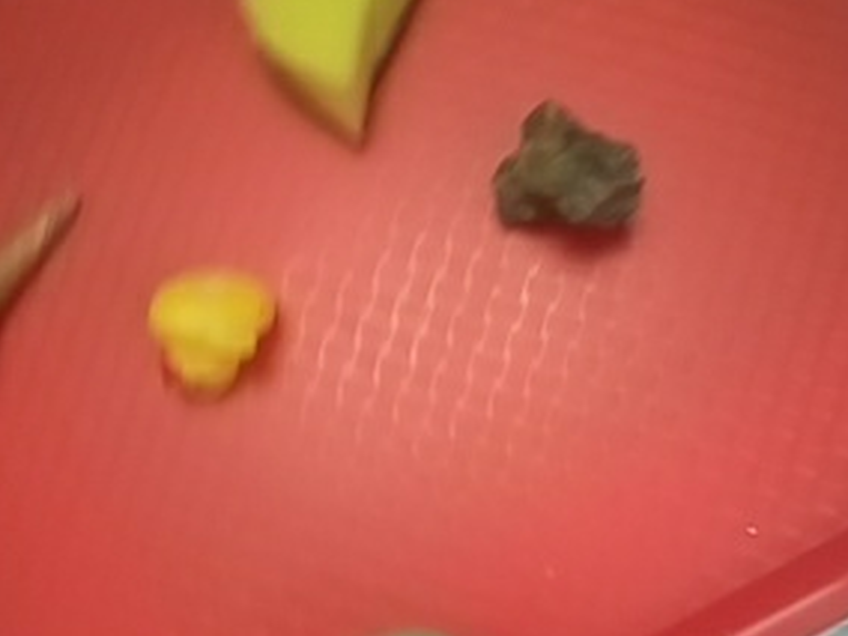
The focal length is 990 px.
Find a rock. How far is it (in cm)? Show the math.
Location: (571, 168)
Edges: (511, 154), (631, 221)
Apparent size = sqrt((631 - 511)^2 + (221 - 154)^2) = 137 px
Actual size ≈ 3.6 cm
Depth = focal length * actual size / apparent size = 990 * 3.6 / 137 = 26.0 cm
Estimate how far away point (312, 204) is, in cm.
28.4
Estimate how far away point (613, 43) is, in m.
0.283
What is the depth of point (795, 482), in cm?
26.6
